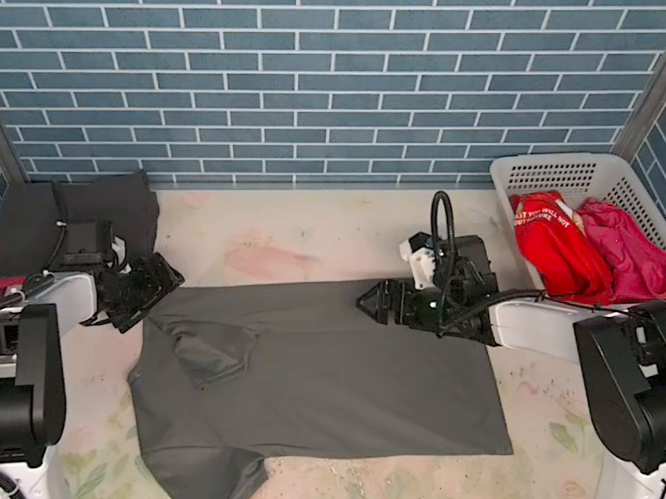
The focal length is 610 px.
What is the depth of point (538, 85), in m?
1.088
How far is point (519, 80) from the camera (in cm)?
108.9
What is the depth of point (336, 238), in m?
1.158
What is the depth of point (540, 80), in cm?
108.2
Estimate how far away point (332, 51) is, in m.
1.034
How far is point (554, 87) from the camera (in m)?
1.097
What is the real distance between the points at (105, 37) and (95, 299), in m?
0.488
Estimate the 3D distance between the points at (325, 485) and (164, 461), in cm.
23.3
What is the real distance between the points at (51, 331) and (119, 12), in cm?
61.6
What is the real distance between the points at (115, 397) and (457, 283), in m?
0.546
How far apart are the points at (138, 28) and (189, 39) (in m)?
0.084
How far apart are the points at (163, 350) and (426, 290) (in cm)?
43.1
